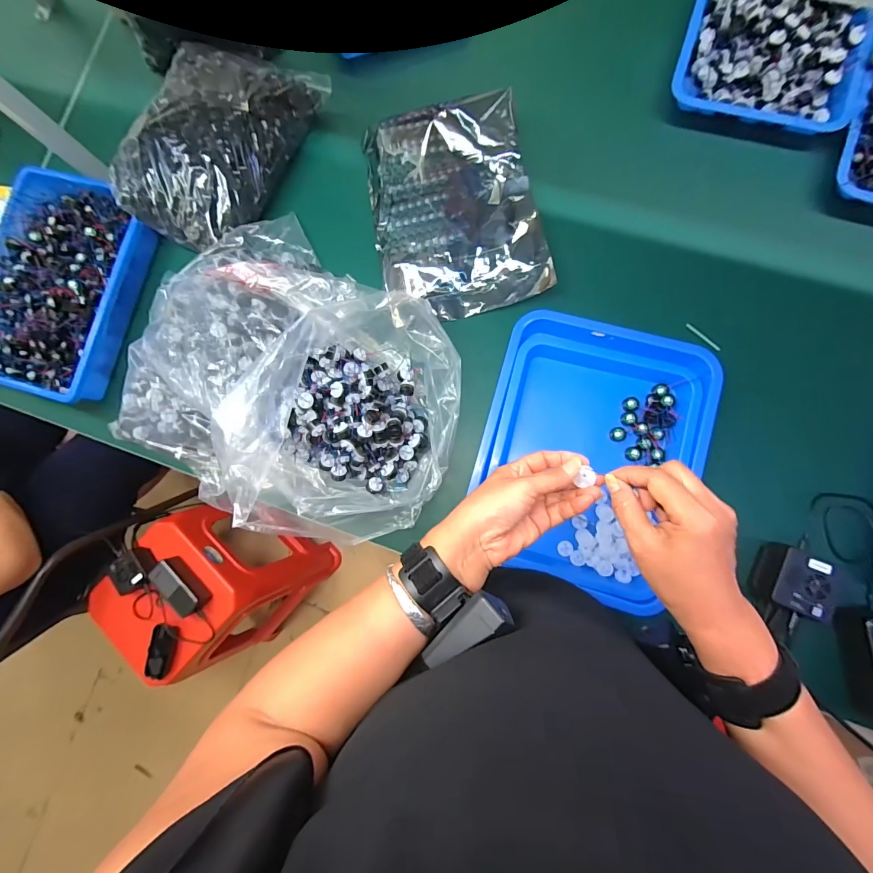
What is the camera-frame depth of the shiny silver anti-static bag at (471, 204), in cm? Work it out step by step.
Edge pixels: (429, 106), (479, 313)
Real span parallel to the image plane ≈ 33.5 cm
Apparent span = √((479 - 429)² + (313 - 106)²) = 213 px
Focal length ≈ 380 px
Distance from the camera = focal length × real span / apparent span = 380 × 33.5 / 213 = 59.8 cm
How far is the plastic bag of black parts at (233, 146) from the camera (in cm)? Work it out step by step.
Edge pixels: (263, 60), (164, 236)
Real span parallel to the image plane ≈ 33.3 cm
Apparent span = √((263 - 164)² + (236 - 60)²) = 202 px
Distance from the camera = focal length × real span / apparent span = 380 × 33.3 / 202 = 62.6 cm
